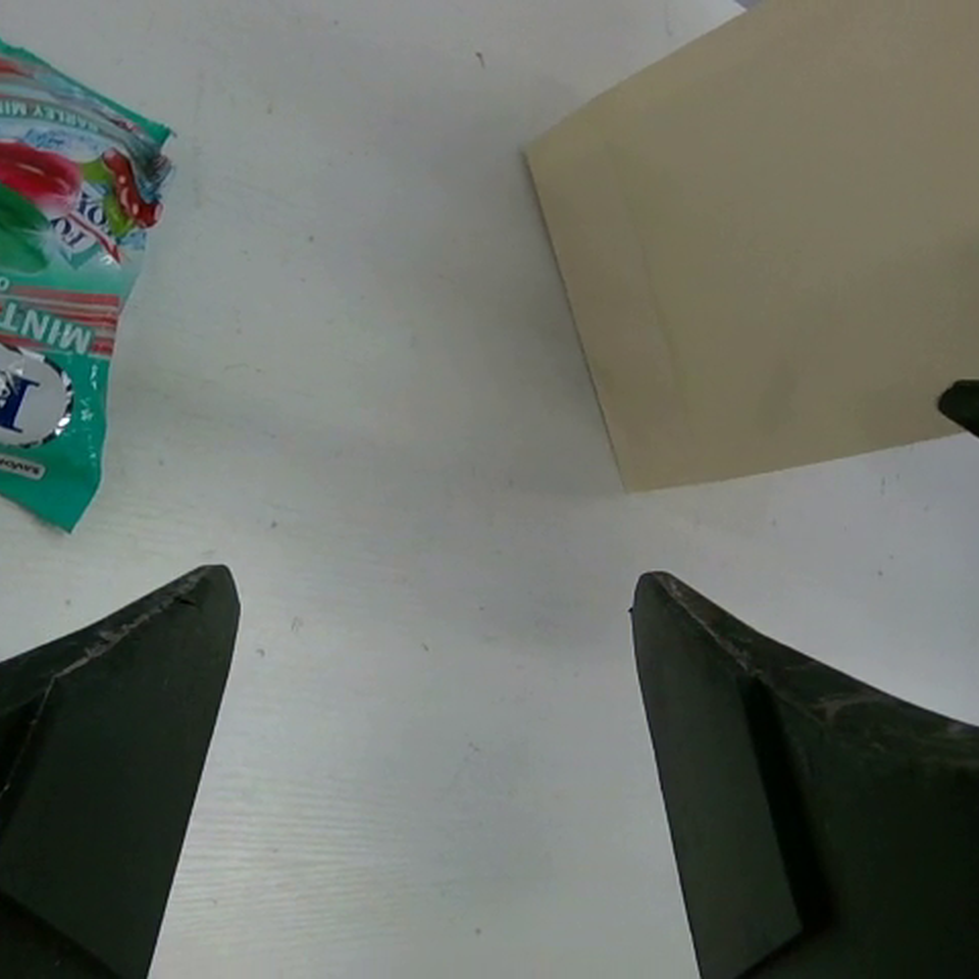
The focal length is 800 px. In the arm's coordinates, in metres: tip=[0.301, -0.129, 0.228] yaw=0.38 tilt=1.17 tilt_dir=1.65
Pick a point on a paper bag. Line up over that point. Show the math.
Paper bag: at (853, 204)
Spot straight below the gripper: (149, 621)
Offset right in the picture ≈ 0.211 m
Offset up in the picture ≈ 0.164 m
Picture right, in the arm's axes = (cos(yaw), sin(yaw)) = (cos(0.38), sin(0.38)) = (0.929, 0.371)
Picture up, in the arm's axes = (-sin(yaw), cos(yaw)) = (-0.371, 0.929)
Move = offset right * picture right + offset up * picture up = 0.211 * (0.929, 0.371) + 0.164 * (-0.371, 0.929) = (0.135, 0.231) m
Goal = tip + move = (0.301, -0.129) + (0.135, 0.231) = (0.436, 0.102) m
Length of the move = sqrt(0.135^2 + 0.231^2) = 0.268 m
Already lined up (within 0.02 m)? 0.268 >= 0.02, so no
